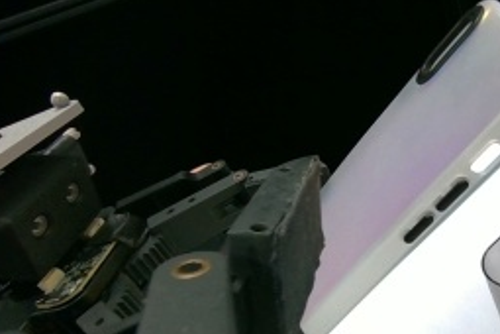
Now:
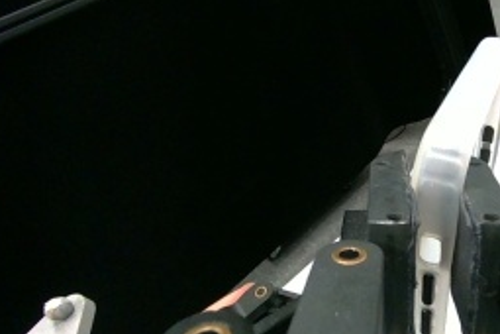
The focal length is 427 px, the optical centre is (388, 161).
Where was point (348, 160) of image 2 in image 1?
hidden
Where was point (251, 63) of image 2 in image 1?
[278, 62]
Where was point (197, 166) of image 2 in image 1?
[218, 155]
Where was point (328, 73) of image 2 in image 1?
[352, 77]
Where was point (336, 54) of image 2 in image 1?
[361, 58]
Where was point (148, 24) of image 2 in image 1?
[184, 17]
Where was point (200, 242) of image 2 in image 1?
hidden
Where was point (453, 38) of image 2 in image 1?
hidden
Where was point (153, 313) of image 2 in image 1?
hidden
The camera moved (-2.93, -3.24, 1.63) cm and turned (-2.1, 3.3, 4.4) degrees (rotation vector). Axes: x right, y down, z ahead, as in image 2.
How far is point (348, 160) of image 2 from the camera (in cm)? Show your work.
In image 1: hidden, so can't triangulate
Depth by eye ≈ 147.0 cm
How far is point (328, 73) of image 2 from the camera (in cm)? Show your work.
In image 1: (352, 77)
Lens distortion: small
Corrected for the turn = (352, 77) rotated by (2.1, -3.3, -4.4) degrees = (320, 64)
Parallax in y = 64 − 73 = -9 px, too small to triangulate
Depth by eye ≈ 134.0 cm
